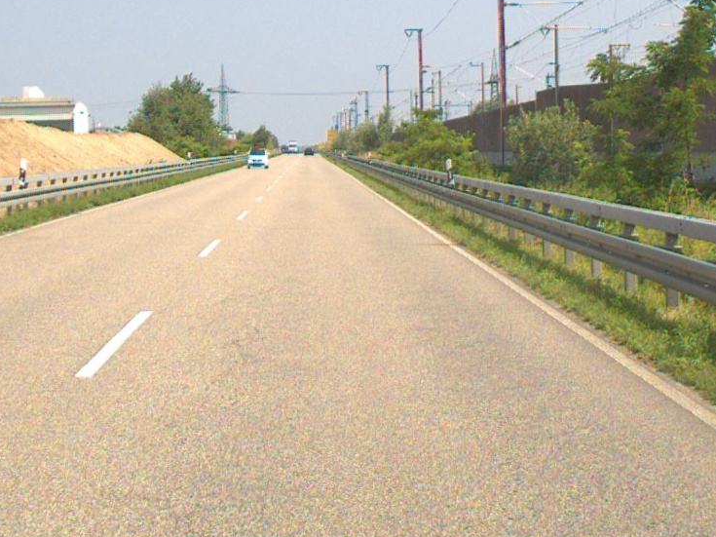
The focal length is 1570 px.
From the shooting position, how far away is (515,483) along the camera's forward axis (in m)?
7.41

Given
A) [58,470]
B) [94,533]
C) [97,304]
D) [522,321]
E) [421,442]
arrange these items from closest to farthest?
[94,533], [58,470], [421,442], [522,321], [97,304]

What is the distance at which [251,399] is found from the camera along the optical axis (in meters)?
9.80

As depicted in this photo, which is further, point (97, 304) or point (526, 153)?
point (526, 153)

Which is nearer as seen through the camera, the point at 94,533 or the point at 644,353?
the point at 94,533

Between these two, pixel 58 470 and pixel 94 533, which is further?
pixel 58 470

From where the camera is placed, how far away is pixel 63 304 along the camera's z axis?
15483mm

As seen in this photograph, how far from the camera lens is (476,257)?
22.4m

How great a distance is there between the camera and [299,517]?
6.70 meters

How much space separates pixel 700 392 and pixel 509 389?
123 centimetres

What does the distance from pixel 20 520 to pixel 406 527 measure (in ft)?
5.18

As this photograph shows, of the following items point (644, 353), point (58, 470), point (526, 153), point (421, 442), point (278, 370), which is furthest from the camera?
point (526, 153)

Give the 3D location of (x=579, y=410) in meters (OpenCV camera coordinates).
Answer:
(1.32, 0.80, 9.46)

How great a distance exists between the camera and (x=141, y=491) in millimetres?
7152

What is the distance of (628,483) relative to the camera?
24.5 ft

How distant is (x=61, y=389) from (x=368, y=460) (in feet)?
9.69

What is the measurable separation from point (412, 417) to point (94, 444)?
6.42 ft

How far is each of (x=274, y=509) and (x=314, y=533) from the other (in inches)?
15.9

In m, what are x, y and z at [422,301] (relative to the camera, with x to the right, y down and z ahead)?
(0.65, 0.31, 16.05)

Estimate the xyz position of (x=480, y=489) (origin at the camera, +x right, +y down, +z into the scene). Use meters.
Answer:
(0.56, 0.96, 7.28)

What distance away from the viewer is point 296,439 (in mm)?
8470

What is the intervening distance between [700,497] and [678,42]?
23329 millimetres

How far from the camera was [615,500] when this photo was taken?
709 cm
